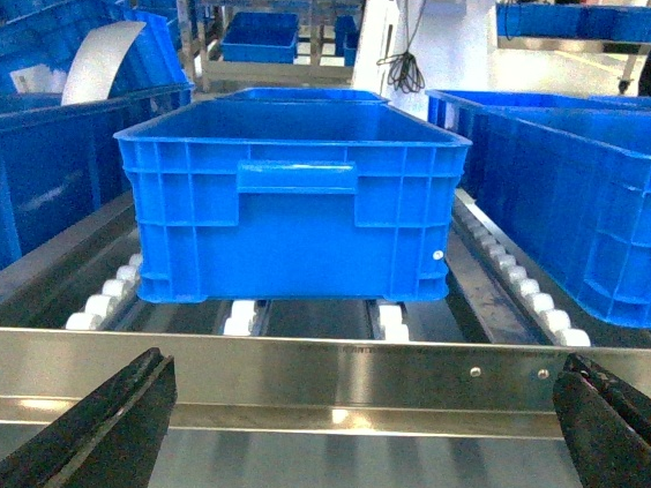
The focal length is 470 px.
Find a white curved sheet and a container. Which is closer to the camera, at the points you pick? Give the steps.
White curved sheet: pixel (99, 54), depth ≈ 72.4 cm
Container: pixel (296, 188), depth ≈ 40.2 cm
Depths: 40.2 < 72.4
Closer: container
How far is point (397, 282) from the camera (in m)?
0.47
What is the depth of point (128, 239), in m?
0.64
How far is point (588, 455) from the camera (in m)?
0.09
